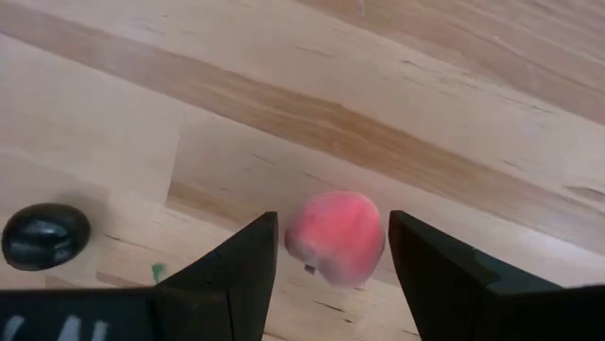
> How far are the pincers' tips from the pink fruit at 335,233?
I estimate 0.4 centimeters.
